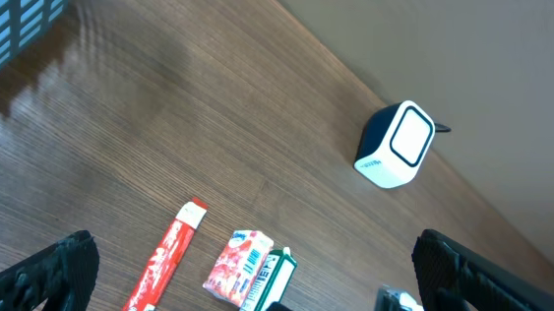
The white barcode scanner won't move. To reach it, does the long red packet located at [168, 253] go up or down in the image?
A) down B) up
B) up
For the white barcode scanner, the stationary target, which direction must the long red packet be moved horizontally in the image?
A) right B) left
A) right
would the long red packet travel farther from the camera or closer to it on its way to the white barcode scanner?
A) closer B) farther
B) farther
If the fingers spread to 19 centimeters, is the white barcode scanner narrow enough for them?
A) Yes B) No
A) Yes
